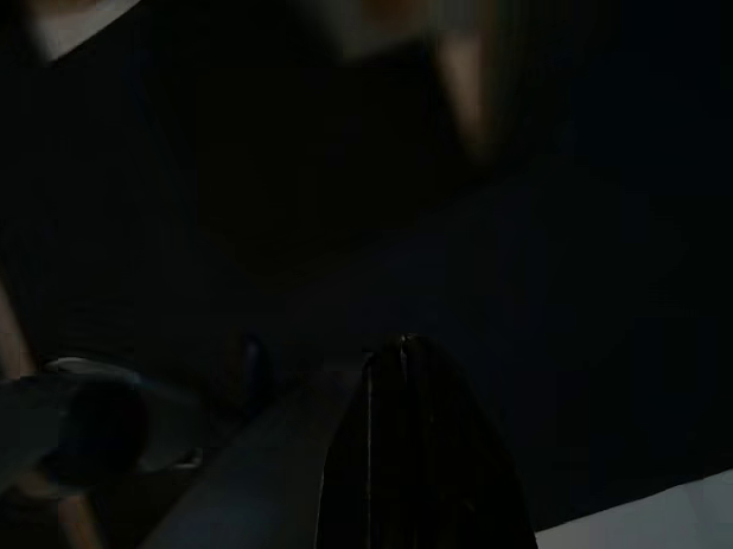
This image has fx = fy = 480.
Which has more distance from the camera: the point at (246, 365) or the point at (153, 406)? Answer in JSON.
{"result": "point at (246, 365)"}
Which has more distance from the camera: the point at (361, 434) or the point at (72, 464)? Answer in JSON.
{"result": "point at (72, 464)"}
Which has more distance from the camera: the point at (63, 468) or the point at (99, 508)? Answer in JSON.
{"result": "point at (99, 508)"}
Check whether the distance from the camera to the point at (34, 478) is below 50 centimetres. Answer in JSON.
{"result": true}
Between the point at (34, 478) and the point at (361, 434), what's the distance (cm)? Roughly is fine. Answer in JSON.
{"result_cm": 33}
